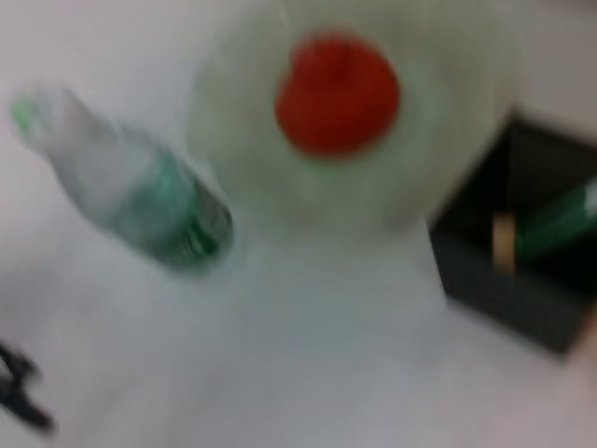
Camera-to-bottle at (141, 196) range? 0.297 m
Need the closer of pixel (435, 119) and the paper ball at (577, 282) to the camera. paper ball not visible
